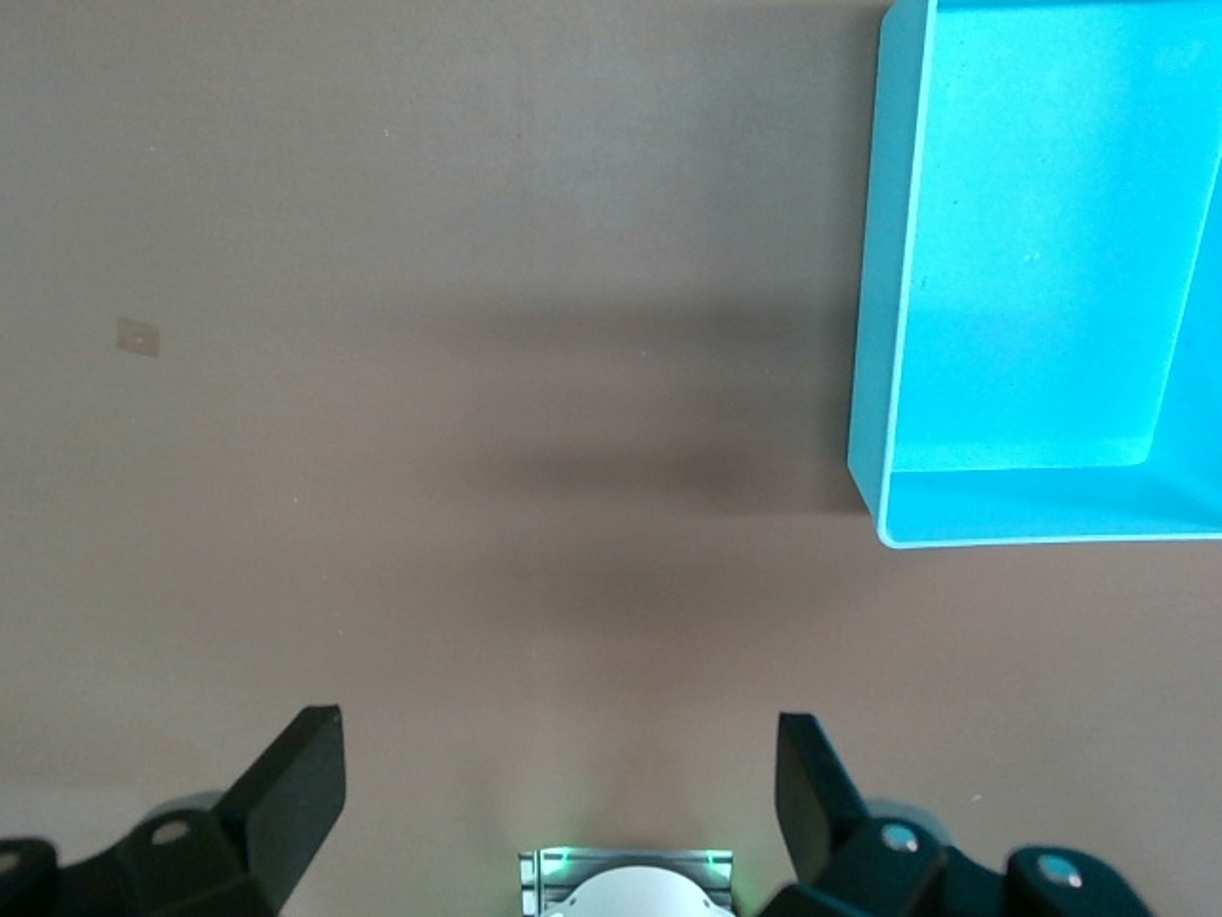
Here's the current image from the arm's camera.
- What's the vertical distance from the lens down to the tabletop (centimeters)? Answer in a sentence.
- The camera is at 50.8 cm.
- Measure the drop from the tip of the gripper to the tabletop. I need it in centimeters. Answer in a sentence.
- The tips are 37.5 cm up.
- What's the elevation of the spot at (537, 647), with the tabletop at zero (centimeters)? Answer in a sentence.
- Its height is 0.0 cm.
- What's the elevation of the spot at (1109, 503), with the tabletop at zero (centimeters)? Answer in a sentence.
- It's 5.8 cm up.
